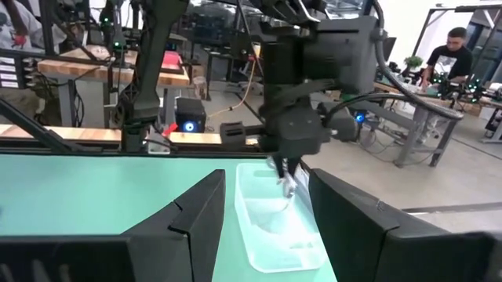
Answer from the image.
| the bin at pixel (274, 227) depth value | 44 cm. |
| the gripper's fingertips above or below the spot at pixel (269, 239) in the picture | Above. |
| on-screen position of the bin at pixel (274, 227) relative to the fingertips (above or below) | Below. |
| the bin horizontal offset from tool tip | 3 cm to the right. |
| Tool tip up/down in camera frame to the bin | Down. |
